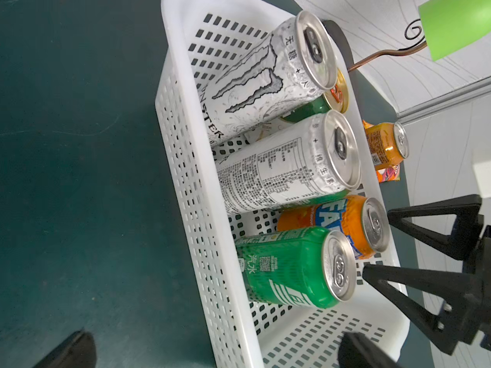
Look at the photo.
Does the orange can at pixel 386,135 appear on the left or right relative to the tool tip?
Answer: right
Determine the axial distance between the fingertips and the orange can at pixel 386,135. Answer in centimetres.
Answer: about 31.2cm
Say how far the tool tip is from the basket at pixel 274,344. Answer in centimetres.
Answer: about 23.0cm
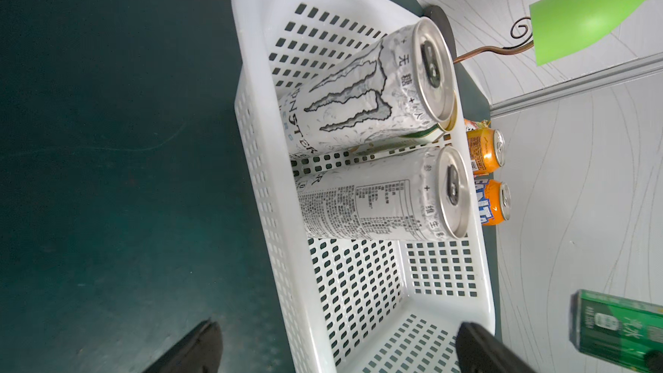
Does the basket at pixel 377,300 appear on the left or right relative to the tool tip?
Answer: right
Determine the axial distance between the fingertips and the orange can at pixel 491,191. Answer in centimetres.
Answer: about 25.3cm
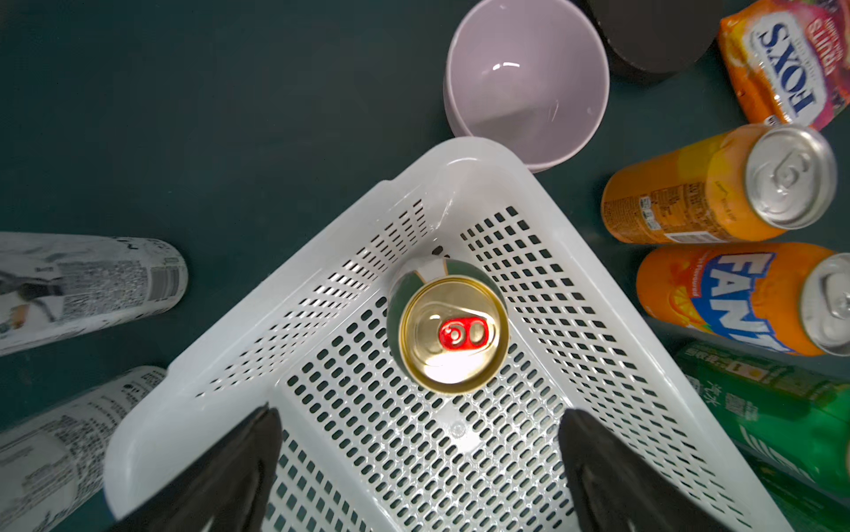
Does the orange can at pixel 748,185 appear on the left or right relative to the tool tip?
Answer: right
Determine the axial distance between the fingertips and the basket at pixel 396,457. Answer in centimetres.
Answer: about 9.3cm
